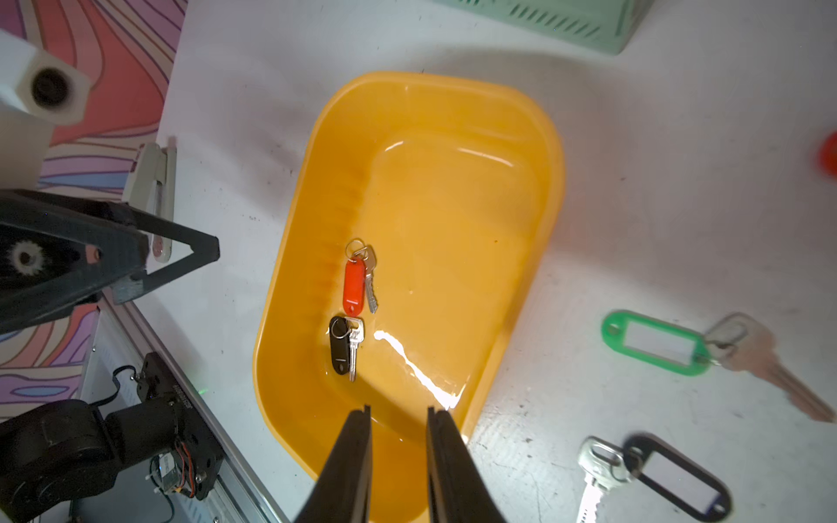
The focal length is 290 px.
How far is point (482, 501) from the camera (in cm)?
6.0
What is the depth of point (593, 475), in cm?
17.7
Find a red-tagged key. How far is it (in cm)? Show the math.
Location: (355, 267)
Edge pixels: (352, 316), (356, 257)
Size in pixels = √((356 − 352)² + (316 − 257)²) = 59 px
Real size ≈ 4.9 cm
Distance from the camera = focal length × real size / size in pixels = 290 × 4.9 / 59 = 24.1 cm
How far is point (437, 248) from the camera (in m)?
0.224
